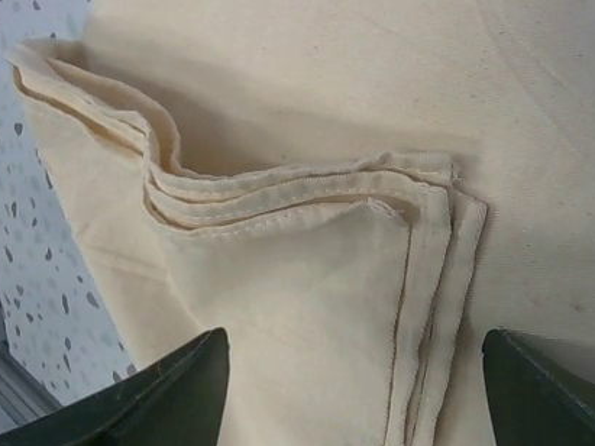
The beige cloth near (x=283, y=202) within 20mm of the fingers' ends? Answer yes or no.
no
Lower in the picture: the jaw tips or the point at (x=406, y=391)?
the point at (x=406, y=391)
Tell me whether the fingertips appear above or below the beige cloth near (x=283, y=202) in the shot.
below
